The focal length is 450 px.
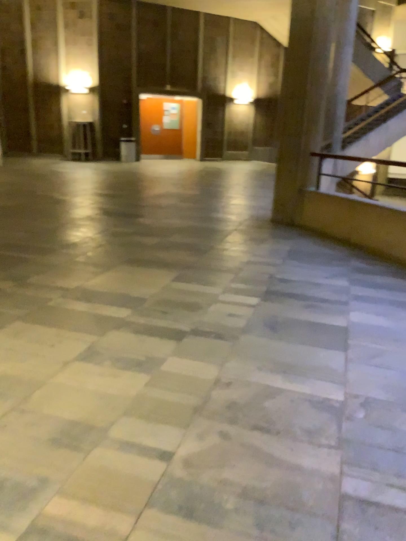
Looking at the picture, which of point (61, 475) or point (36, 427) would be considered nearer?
point (61, 475)

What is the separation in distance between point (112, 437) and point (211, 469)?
0.42 metres

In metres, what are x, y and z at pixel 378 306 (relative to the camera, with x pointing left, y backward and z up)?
(-1.24, -3.20, -0.30)

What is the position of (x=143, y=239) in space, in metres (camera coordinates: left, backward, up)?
(0.61, -4.78, 0.27)

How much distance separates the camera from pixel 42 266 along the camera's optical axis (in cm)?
386

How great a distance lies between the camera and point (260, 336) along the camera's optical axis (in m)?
2.71

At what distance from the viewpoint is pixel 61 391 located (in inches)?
82.6

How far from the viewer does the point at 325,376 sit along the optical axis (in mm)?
2291

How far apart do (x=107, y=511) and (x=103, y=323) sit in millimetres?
1464

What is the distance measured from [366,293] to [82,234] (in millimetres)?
2940

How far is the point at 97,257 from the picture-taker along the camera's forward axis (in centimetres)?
411

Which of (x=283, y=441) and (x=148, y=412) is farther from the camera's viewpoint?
(x=148, y=412)

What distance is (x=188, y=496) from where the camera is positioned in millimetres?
1512

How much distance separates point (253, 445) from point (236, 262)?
2.48m

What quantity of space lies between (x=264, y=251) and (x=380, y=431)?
2775 mm

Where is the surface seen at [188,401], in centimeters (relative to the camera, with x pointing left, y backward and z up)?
(6, -204, -62)

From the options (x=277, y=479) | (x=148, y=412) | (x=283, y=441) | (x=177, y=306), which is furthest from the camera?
(x=177, y=306)

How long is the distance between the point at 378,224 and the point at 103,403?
341 cm

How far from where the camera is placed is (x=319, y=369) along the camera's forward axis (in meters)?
2.35

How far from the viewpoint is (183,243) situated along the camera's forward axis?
469 centimetres

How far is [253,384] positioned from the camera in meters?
2.20

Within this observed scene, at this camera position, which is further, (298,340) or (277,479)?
(298,340)

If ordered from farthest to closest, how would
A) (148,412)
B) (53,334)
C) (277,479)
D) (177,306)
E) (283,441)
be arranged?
(177,306), (53,334), (148,412), (283,441), (277,479)
